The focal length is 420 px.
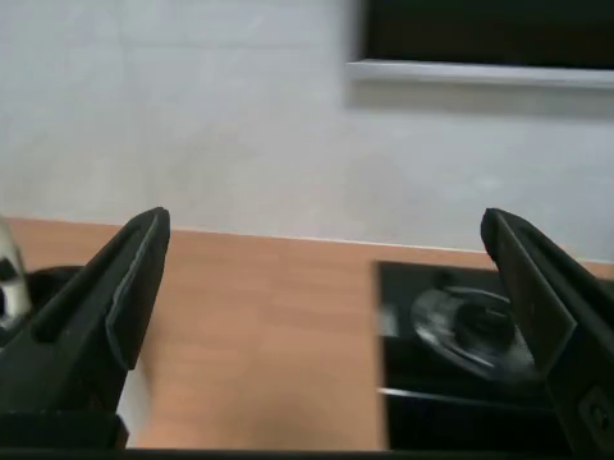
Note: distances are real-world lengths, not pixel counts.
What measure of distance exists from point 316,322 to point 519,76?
1.714 feet

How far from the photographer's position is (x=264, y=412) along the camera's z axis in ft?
1.801

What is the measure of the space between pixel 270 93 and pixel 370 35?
221 millimetres

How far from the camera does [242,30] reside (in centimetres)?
74.5

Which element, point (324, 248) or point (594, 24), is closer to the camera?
point (594, 24)

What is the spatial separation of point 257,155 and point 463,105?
412 mm

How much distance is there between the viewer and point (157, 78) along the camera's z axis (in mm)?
800

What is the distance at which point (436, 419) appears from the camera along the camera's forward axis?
0.553 metres

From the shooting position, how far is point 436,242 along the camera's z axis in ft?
3.074

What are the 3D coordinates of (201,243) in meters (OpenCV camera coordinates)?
(-0.230, 0.029, 0.898)

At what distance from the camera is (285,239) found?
0.927 meters

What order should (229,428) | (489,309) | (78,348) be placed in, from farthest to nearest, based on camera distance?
(489,309), (229,428), (78,348)

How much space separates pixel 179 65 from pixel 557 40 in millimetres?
650

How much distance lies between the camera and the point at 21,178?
0.947 m

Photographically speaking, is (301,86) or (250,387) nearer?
(250,387)

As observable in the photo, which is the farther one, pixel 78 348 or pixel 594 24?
pixel 594 24

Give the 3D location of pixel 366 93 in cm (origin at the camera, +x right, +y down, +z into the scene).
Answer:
(11.1, -25.7, 78.3)

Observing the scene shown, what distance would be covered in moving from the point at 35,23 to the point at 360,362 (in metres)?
0.853

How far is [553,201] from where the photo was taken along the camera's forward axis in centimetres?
86.7

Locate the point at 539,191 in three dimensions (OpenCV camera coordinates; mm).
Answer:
(476, -80, 857)

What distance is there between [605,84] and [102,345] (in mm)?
830

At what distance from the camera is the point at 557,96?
0.761 meters

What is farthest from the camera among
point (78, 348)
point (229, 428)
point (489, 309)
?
point (489, 309)
